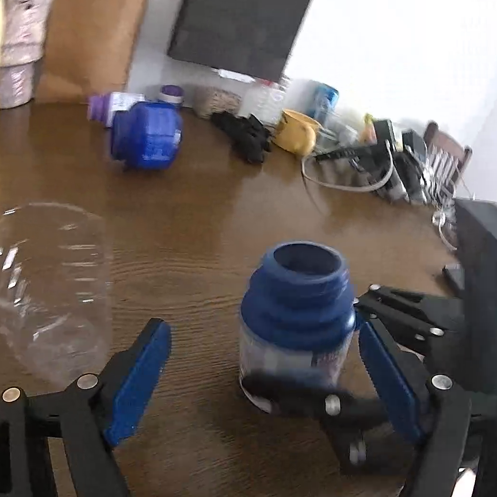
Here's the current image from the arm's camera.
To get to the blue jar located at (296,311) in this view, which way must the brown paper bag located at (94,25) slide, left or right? right
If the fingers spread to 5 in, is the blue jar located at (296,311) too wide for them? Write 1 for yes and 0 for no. 0
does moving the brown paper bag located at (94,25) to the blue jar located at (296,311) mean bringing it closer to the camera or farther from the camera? closer
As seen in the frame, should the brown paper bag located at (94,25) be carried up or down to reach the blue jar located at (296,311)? down
